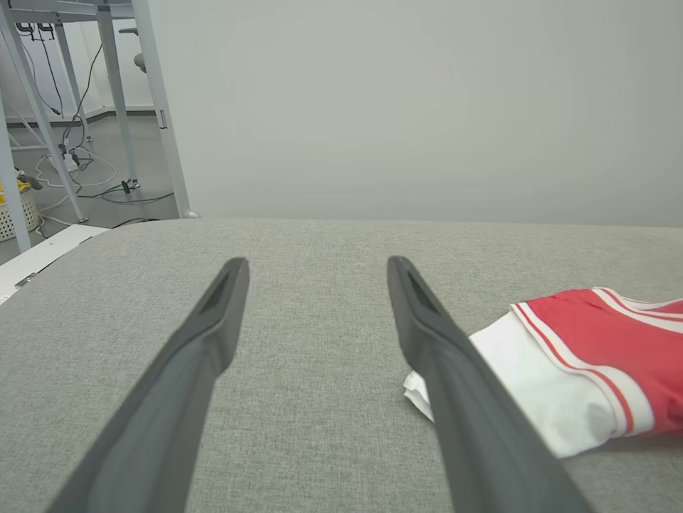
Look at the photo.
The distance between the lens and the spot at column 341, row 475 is 19 cm.
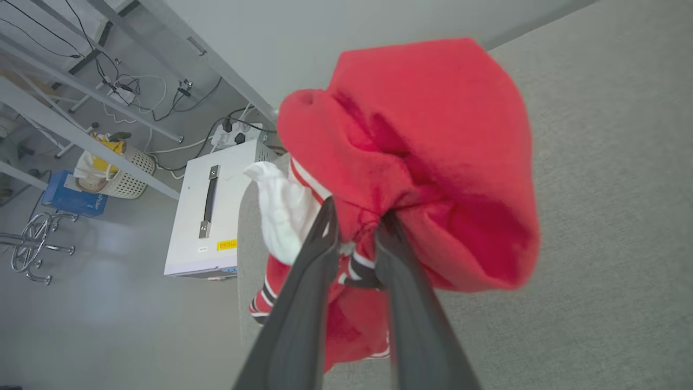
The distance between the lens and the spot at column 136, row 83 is 155 cm.
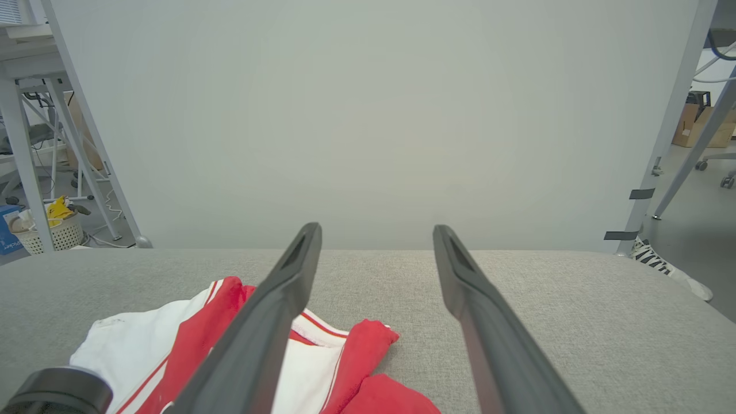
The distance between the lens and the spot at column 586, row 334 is 26 cm.
